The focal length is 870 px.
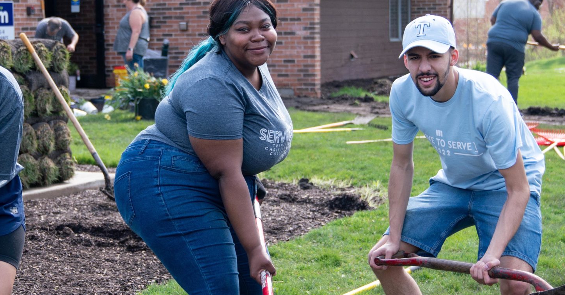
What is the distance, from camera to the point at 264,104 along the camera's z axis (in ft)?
11.0

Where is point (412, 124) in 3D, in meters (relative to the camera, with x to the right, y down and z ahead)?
(0.60, -0.11, 4.11)

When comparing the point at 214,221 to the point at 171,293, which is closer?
the point at 214,221

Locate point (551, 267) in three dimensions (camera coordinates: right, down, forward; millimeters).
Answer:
(1817, 813, 6023)

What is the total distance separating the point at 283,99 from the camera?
59.5 feet

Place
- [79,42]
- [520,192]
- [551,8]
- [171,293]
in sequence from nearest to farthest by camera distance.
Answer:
[520,192]
[171,293]
[79,42]
[551,8]

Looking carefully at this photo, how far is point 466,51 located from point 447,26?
26872 millimetres

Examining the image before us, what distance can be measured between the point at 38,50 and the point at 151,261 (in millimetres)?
3080

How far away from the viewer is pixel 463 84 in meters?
3.90

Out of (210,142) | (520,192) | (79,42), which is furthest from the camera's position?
(79,42)

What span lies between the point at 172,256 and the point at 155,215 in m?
0.17

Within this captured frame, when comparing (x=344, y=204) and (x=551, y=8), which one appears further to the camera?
(x=551, y=8)

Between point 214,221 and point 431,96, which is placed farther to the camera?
point 431,96

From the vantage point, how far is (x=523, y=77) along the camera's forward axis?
2420 cm

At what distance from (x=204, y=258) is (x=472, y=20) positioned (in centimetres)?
3377

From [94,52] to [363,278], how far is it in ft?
45.8

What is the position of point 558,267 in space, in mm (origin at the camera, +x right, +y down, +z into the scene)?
(1855, 814, 6014)

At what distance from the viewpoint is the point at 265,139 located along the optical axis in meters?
3.34

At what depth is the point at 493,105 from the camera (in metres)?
3.77

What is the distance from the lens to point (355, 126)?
1344 cm

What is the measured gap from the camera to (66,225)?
6.97m

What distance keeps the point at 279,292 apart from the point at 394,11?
19.5 m

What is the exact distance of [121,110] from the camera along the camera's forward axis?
14.4m
